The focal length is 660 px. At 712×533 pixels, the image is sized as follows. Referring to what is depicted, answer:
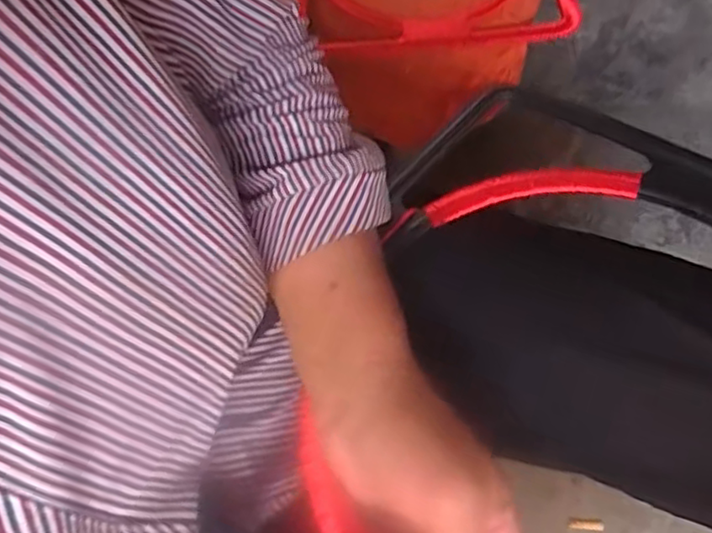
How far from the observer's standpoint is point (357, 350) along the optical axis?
0.987 ft

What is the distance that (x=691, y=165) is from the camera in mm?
374

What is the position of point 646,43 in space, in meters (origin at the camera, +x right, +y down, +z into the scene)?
(0.495, -0.381, 1.079)

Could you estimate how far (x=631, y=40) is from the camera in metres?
1.070

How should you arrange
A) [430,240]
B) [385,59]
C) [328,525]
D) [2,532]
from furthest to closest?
[385,59] > [430,240] > [328,525] > [2,532]

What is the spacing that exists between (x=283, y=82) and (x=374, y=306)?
13.0 centimetres

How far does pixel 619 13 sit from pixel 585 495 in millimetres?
814

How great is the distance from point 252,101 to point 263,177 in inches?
1.65

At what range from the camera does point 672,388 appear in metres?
0.316

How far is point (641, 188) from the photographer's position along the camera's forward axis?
1.216ft

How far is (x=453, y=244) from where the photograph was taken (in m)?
0.384

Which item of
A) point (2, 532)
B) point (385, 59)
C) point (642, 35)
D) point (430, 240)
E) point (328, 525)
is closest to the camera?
point (2, 532)

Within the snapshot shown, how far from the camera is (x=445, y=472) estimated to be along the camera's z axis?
26.7 cm

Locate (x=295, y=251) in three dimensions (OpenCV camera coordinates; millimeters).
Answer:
(-30, -8, 335)

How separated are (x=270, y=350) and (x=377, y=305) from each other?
82 mm

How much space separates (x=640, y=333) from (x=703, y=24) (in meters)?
0.989

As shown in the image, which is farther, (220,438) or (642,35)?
(642,35)

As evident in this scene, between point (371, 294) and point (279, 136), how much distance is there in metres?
0.096

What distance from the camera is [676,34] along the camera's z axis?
3.424ft

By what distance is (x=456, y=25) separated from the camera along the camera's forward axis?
0.743 meters

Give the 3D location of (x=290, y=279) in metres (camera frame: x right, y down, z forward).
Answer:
(-0.033, 0.006, 0.338)

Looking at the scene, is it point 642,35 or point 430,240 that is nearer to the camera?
point 430,240

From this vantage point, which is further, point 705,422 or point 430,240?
point 430,240
